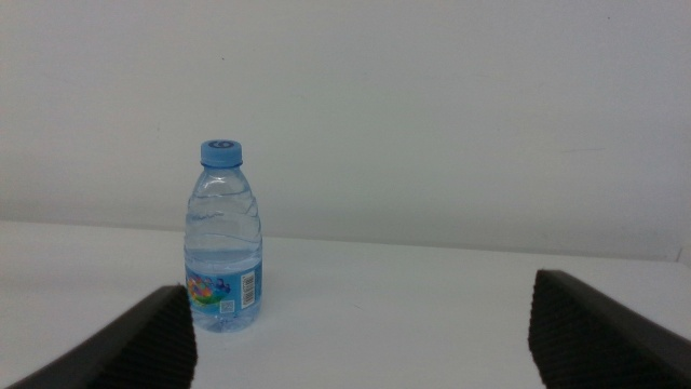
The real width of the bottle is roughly 6.6 centimeters.
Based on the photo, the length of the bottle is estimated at 16.7 centimeters.
